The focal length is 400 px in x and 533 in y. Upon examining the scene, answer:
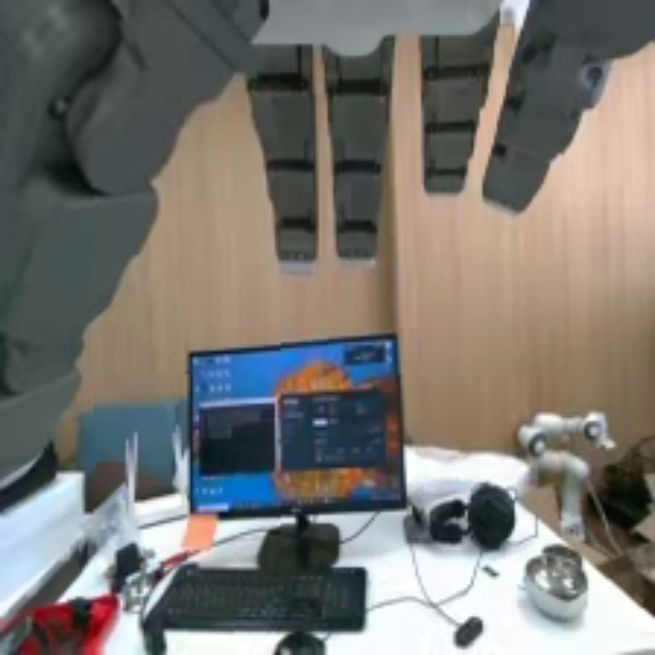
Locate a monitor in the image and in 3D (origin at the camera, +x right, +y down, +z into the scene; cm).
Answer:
(235, 440), at (-24.5, 21.9, 101.9)

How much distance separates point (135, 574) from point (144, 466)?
1609 millimetres

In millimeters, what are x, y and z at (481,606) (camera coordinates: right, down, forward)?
(291, 413, 776)

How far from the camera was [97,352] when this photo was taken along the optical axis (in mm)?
2589

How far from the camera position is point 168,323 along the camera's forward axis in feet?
8.64

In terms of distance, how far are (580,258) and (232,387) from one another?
106.81 inches

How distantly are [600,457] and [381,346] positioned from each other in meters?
2.60

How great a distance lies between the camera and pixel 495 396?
2.60 meters

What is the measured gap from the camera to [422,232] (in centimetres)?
254.2

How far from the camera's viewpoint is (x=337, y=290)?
2732 millimetres

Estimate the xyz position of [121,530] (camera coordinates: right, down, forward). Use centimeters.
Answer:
(-54.3, 39.9, 102.6)

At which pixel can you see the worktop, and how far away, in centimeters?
(513, 618), 74.0 centimeters

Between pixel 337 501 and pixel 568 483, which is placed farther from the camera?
pixel 568 483

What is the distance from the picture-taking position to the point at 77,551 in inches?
45.41

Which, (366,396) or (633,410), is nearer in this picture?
(366,396)

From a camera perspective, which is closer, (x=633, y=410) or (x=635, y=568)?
(x=635, y=568)

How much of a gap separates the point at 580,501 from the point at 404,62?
2.32 meters

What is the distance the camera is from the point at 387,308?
2.77 metres

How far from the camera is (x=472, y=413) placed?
2.56 metres
